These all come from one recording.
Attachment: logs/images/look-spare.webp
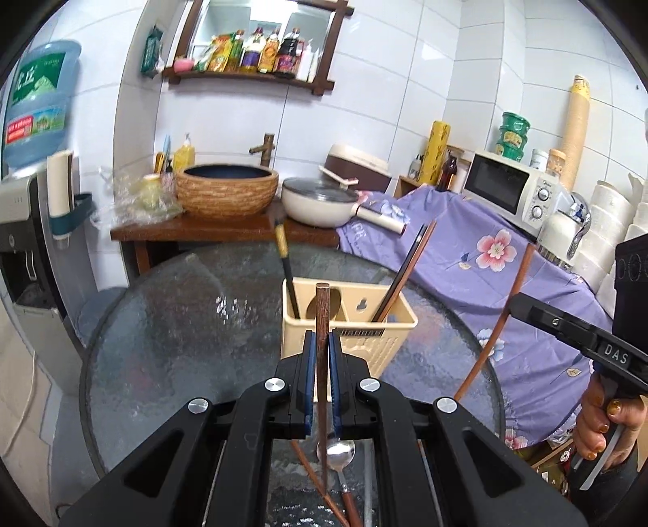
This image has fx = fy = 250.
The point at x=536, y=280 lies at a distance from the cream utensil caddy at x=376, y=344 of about sixty-nine centimetres.
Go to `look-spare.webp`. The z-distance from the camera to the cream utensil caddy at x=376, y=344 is twenty-six centimetres.
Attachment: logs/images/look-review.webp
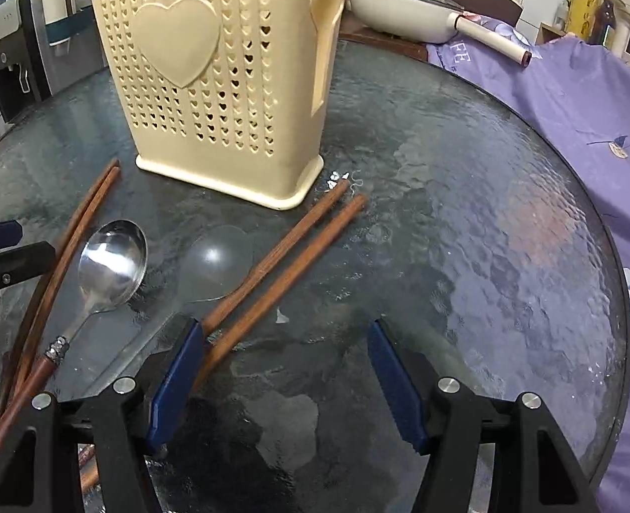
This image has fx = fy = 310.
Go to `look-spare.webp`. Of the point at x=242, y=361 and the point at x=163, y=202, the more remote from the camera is the point at x=163, y=202.
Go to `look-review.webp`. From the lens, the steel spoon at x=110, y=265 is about thirteen centimetres away.
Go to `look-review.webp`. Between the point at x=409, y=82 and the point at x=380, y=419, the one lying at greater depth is the point at x=409, y=82.
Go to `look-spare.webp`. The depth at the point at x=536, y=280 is fifty-seven centimetres.
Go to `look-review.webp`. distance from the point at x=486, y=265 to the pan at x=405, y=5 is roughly sixty-one centimetres
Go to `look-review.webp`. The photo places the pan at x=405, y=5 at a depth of forty-six centimetres.
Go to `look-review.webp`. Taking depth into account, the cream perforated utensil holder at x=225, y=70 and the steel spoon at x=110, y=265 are eleven centimetres apart.
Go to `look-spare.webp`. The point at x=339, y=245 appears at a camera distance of eighty-five centimetres.
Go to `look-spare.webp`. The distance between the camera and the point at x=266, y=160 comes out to ninety-eight centimetres.
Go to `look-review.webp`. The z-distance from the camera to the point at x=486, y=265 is seventeen centimetres.
